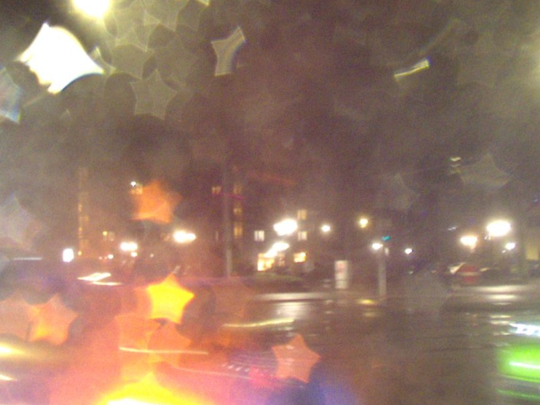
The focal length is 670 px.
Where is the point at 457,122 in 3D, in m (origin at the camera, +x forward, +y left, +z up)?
(60.68, -16.21, 6.68)

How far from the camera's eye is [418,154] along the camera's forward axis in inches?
2534

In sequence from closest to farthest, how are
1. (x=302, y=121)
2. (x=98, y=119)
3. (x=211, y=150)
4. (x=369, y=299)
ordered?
1. (x=98, y=119)
2. (x=369, y=299)
3. (x=211, y=150)
4. (x=302, y=121)

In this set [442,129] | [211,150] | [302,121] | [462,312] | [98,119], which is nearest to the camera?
[462,312]

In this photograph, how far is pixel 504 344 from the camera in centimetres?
1078

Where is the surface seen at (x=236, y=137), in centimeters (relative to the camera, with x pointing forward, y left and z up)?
(6959, 352, 651)

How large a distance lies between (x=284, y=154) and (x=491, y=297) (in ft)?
156

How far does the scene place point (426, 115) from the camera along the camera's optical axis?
6694 centimetres

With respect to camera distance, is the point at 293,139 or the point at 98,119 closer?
the point at 98,119

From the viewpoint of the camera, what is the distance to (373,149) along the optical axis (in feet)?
216

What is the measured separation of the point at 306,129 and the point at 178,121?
17960mm

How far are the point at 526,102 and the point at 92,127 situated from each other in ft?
98.3

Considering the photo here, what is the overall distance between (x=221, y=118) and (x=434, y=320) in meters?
20.2

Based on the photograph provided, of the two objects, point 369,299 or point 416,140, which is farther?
point 416,140

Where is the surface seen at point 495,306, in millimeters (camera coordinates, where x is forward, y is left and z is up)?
(20479, -6644, -3022)

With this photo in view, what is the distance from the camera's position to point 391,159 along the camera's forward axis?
222 feet

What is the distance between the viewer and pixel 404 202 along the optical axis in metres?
67.9

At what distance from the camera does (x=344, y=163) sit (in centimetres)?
7094

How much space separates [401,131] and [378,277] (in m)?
34.0

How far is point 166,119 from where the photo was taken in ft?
228

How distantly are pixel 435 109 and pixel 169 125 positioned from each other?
24.6 m

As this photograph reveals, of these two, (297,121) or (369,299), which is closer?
(369,299)

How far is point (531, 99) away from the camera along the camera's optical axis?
154 feet
